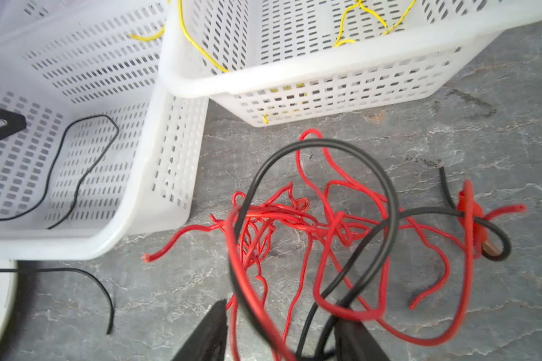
Operator: Which way is the white basket located at 71,71 from the fingertips, left or right, and how far (centimetres)?
Robot: Maybe 30.1 centimetres left.
Operator: How far is it, along the gripper's heading, from the fingertips to the white basket located at 71,71 (centimetres)?
Robot: Estimated 29.9 centimetres.
Operator: In the wrist-mounted camera's frame, is an up or a down shift needed to point at the white basket located at 71,71?
Robot: Up from the camera's view.
